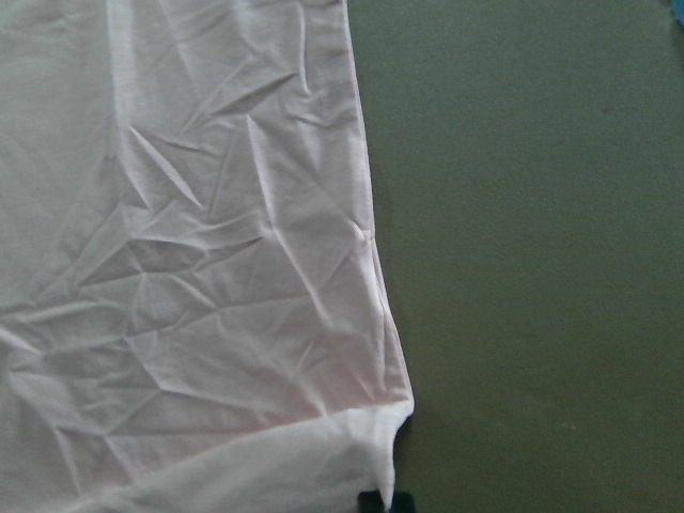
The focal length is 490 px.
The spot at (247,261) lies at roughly 20.9 centimetres from the camera.
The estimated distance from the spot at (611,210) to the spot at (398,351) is 10.1 centimetres.
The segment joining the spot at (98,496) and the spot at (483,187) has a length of 20.2 centimetres.
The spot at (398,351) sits 19.5 centimetres from the camera.
